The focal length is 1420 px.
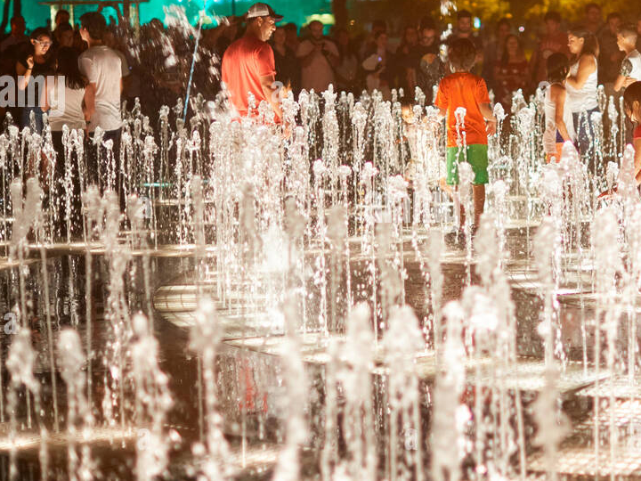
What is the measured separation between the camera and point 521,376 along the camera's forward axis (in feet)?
21.2

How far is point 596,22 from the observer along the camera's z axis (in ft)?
54.4

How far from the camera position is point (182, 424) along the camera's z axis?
581 cm

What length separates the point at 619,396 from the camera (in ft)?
20.0

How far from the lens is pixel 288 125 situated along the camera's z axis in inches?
497

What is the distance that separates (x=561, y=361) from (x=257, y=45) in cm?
497

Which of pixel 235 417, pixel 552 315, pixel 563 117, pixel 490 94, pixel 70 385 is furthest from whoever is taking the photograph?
pixel 490 94

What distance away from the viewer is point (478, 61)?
11809 mm

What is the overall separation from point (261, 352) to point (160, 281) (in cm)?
259

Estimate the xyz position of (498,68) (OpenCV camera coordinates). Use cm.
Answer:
(216, -209, 1716)

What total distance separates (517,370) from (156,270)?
4.31 m

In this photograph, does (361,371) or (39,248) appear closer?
(361,371)

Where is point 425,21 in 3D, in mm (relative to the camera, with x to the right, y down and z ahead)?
(1276, -2645, 17143)

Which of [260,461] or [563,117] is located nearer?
[260,461]

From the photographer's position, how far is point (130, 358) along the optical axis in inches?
282

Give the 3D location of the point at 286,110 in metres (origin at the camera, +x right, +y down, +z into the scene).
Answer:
(-0.34, -1.30, 14.28)

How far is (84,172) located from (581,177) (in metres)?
5.51

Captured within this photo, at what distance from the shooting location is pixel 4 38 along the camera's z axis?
19840 mm

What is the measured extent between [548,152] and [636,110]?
11.0ft

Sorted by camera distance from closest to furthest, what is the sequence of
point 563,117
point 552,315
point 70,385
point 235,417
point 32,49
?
point 70,385 < point 235,417 < point 552,315 < point 563,117 < point 32,49

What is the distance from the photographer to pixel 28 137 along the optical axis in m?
14.3

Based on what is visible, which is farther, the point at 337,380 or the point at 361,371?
the point at 337,380

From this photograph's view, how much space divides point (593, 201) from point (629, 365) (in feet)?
21.1
